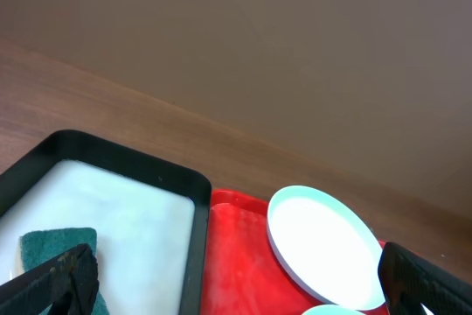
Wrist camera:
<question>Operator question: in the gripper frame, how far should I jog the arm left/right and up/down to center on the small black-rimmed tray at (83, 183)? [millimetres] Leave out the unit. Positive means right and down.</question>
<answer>-175, 94</answer>
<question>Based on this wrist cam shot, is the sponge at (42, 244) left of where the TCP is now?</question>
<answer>yes</answer>
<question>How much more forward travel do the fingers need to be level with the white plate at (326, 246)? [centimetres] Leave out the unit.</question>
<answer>23.5</answer>
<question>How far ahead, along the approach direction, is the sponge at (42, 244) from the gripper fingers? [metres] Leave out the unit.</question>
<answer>0.093</answer>
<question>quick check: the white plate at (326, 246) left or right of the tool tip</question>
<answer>right</answer>
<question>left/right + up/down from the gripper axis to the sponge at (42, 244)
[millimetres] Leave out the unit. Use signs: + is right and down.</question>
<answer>-150, 82</answer>
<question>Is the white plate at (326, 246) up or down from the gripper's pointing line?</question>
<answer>down</answer>
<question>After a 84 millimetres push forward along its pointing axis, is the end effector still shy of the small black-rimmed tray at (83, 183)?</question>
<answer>yes</answer>
